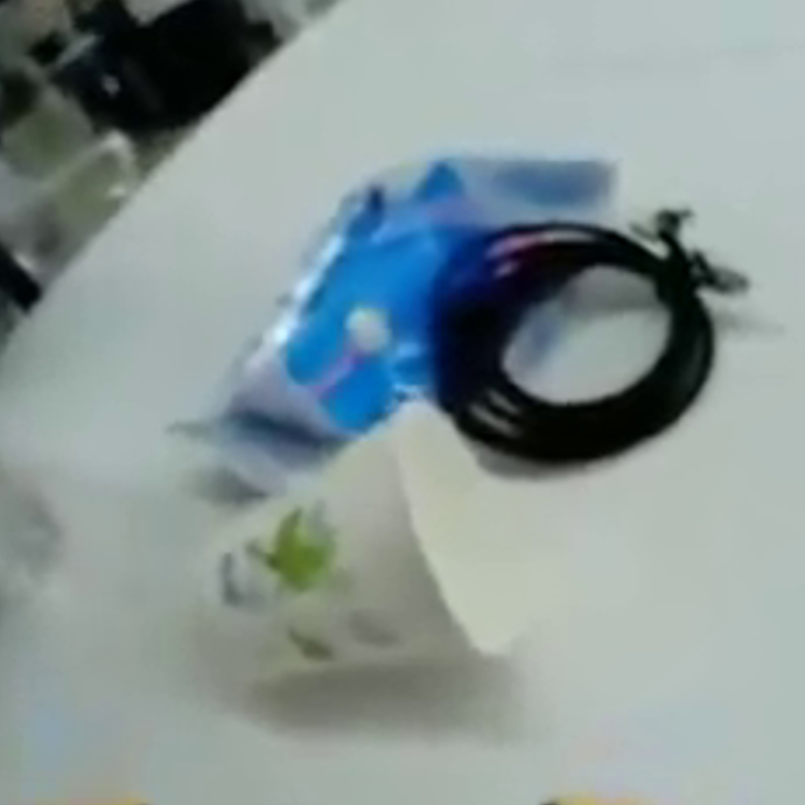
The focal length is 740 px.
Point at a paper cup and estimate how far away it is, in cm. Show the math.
Position in the image: (383, 565)
Edges: (345, 449), (369, 665)
Span in the image = √((369 − 345)² + (665 − 449)²) = 217 px
Actual span ≈ 5.8 cm
Distance = focal length × actual span / span in the image = 740 × 5.8 / 217 = 19.8 cm
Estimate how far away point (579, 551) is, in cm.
21.8
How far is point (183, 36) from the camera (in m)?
3.259
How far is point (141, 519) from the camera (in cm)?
34.3
